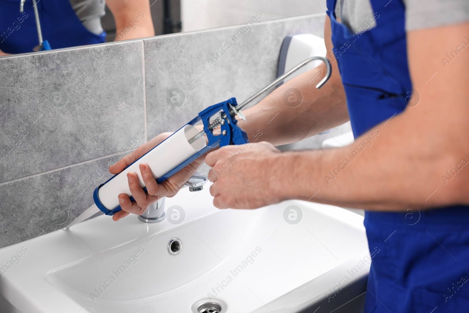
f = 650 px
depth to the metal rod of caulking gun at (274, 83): 101 cm.
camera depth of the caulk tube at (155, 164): 114 cm.
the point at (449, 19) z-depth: 84 cm.
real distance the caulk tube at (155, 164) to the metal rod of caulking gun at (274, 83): 27 cm.
